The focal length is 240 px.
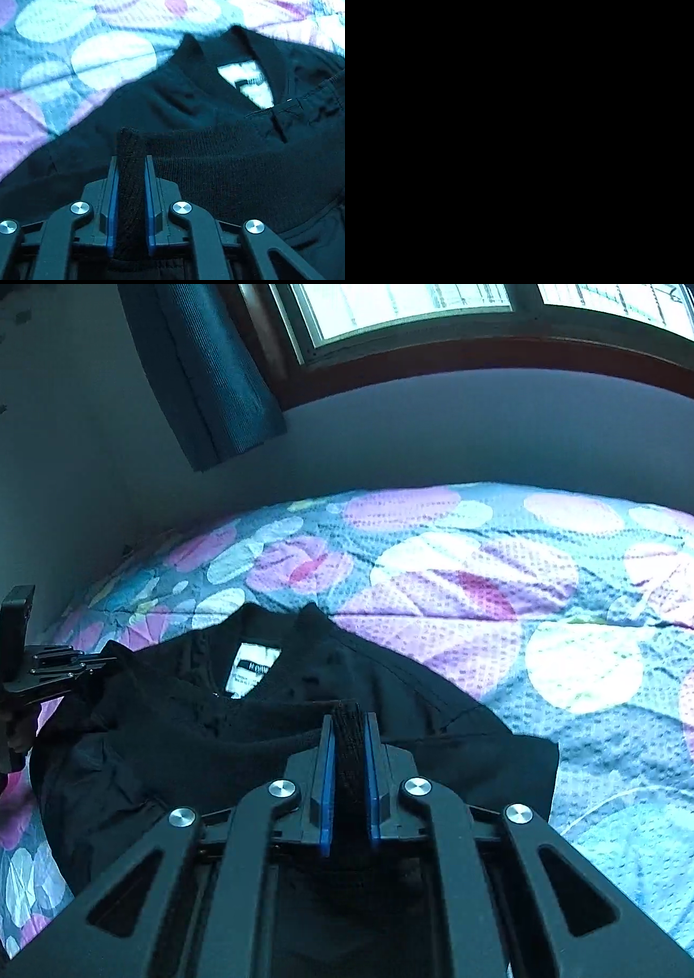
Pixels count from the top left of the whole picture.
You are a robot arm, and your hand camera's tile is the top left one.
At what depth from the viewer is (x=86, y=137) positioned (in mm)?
173

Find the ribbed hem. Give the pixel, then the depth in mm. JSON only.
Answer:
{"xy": [228, 162], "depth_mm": 140}

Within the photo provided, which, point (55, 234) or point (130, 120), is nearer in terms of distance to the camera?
point (55, 234)

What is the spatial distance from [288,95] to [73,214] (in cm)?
23.0

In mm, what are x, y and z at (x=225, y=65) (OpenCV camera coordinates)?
(58, -75, 237)

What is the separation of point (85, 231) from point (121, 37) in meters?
0.23

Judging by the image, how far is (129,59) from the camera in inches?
9.06

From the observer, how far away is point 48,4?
0.25m

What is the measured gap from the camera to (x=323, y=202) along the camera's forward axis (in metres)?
0.15

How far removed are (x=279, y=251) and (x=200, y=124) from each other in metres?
0.14

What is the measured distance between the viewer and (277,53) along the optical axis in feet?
0.82

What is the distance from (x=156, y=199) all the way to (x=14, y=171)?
13.5 cm

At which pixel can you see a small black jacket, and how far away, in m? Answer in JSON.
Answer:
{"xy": [170, 106], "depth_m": 0.197}

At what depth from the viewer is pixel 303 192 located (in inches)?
5.67

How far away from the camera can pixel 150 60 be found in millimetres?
234

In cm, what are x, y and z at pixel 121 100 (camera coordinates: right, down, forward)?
(-4.3, -3.3, 19.4)

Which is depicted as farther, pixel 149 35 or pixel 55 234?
pixel 149 35

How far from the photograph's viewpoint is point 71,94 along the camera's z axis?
20.2cm

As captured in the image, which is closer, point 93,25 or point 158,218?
point 158,218
